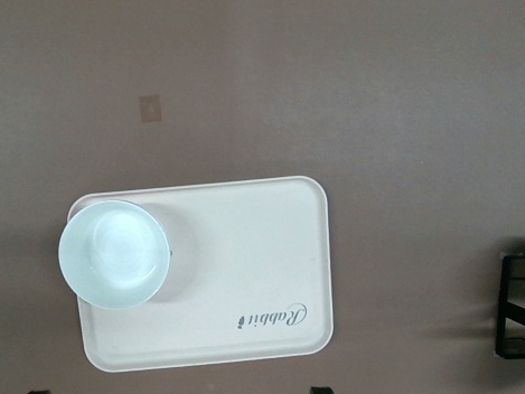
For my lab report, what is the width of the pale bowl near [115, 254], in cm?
11.9 cm

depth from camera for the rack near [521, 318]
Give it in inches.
19.7 in

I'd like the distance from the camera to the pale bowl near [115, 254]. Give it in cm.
50.4 cm

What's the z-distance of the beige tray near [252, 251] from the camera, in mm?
524 mm

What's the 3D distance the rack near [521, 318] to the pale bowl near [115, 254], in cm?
47.8 cm

